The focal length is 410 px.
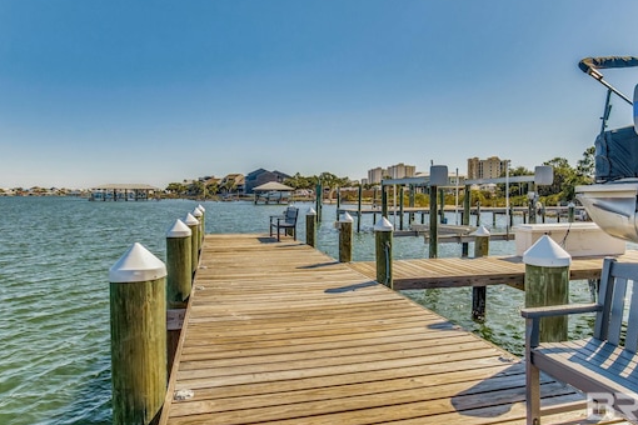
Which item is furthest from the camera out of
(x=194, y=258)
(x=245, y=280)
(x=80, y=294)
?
(x=80, y=294)

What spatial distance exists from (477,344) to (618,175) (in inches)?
235

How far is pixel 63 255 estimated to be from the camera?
640 inches

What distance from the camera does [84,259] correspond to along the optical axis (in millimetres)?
15376

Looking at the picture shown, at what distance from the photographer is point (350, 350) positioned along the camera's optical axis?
3.59 metres

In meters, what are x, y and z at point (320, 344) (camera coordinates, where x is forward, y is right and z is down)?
(3.76, 0.01, 1.20)

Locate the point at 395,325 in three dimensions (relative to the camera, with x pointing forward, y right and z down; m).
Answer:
(4.26, 0.79, 1.17)

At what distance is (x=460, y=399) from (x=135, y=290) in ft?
7.06

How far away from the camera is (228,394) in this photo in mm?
2749

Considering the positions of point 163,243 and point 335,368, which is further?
point 163,243

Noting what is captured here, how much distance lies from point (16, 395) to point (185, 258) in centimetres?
268

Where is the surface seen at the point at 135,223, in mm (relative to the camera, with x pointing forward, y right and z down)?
(36921, -16636, 987)

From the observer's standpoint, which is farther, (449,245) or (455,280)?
(449,245)

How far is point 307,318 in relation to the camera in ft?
15.1

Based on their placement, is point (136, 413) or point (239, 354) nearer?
point (136, 413)

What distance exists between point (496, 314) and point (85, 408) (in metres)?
7.77

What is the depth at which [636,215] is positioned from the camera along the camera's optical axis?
244 inches

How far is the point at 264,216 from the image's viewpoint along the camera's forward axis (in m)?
47.2

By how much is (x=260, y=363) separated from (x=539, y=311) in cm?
210

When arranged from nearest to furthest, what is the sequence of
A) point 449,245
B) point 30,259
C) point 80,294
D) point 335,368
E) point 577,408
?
point 577,408, point 335,368, point 80,294, point 30,259, point 449,245

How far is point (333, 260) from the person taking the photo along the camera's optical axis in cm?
853

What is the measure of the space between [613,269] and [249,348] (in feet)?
9.17

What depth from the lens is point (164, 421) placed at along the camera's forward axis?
236cm
